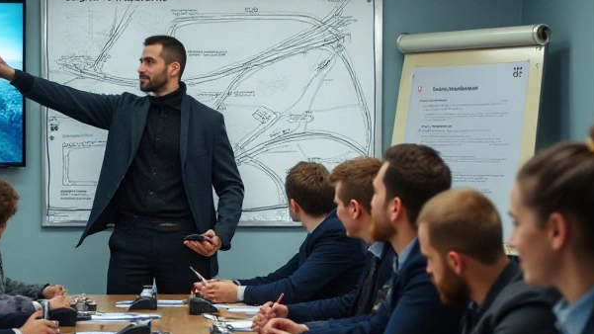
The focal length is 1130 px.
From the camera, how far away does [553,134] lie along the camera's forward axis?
6191 millimetres

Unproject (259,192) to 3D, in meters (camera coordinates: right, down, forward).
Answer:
(-0.21, 0.14, 6.34)

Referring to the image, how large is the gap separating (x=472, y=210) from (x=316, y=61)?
401cm

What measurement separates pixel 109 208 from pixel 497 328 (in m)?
3.35

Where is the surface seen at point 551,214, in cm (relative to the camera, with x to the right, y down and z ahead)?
(41, 8, 188)

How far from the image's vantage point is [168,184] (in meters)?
5.38

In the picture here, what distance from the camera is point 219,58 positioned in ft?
20.7

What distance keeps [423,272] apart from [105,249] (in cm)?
364

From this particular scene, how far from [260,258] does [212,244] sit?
140cm

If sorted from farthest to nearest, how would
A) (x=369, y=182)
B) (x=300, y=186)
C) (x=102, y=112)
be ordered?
1. (x=102, y=112)
2. (x=300, y=186)
3. (x=369, y=182)

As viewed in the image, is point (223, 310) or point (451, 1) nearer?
point (223, 310)

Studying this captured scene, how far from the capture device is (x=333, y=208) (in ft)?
15.2

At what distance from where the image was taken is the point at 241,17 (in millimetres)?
6336

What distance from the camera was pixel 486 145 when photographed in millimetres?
5997

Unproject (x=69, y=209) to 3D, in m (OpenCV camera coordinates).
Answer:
(-1.26, 0.24, 6.19)

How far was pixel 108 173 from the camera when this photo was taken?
540 centimetres

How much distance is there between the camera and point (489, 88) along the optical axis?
603 cm

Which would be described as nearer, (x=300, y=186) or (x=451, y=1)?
(x=300, y=186)

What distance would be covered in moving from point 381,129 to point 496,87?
29.3 inches

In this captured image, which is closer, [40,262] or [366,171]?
[366,171]

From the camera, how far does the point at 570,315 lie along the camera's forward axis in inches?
74.0

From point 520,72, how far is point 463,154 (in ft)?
1.69

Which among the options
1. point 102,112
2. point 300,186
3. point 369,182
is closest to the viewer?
point 369,182
